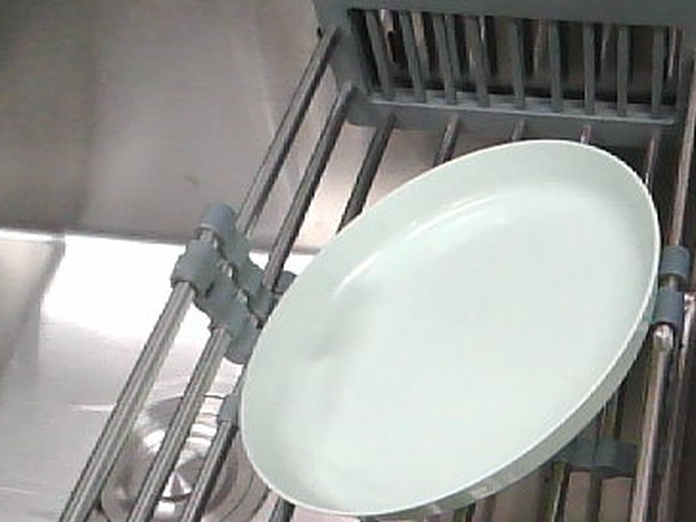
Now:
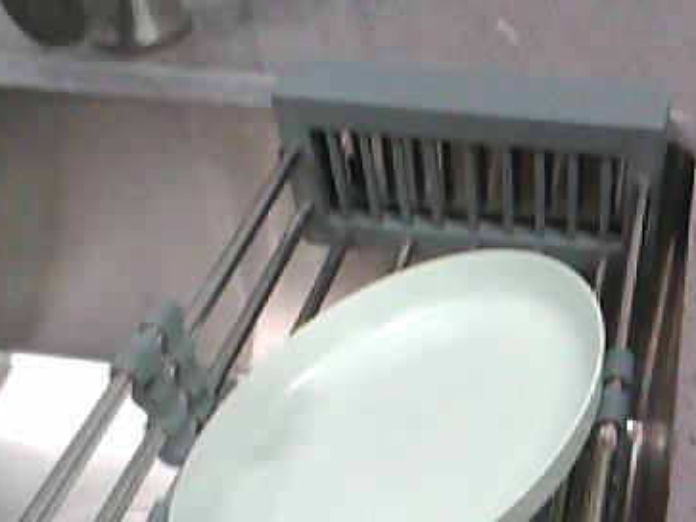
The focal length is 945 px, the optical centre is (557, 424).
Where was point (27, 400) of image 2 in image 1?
[90, 282]
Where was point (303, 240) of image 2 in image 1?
[347, 122]
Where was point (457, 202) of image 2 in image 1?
[502, 77]
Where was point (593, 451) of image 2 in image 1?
[649, 353]
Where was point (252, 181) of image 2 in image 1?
[288, 58]
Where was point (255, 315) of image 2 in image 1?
[305, 207]
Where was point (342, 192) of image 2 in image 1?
[383, 70]
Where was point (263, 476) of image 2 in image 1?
[324, 371]
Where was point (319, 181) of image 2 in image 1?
[359, 59]
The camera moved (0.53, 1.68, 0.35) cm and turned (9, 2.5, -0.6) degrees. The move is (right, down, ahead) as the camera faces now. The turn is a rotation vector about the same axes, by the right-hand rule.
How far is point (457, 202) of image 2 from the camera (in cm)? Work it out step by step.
Match in image 1: (502, 77)
Lens distortion: small
Without the rotation = (502, 77) rotated by (-9, -2.5, 0.6) degrees = (466, 236)
Parallax in y = 236 - 202 = 34 px
Pixels from centre = 236 - 424 = -188 px
Depth = (focal length * move down - pixels from centre * move ahead) / parallax = (945 * 1.68 - (-188) * 0.35) / 34 = (1587.6 - (-65.8)) / 34 = 1653.4 / 34 = 48.6 cm
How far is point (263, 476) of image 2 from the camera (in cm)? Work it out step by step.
Match in image 1: (324, 371)
Lens distortion: small
Without the rotation = (324, 371) rotated by (-9, -2.5, 0.6) degrees = (279, 517)
Parallax in y = 517 - 476 = 41 px
Pixels from centre = 517 - 424 = 93 px
Depth = (focal length * move down - pixels from centre * move ahead) / parallax = (945 * 1.68 - 93 * 0.35) / 41 = (1587.6 - 32.55) / 41 = 1555.05 / 41 = 37.9 cm
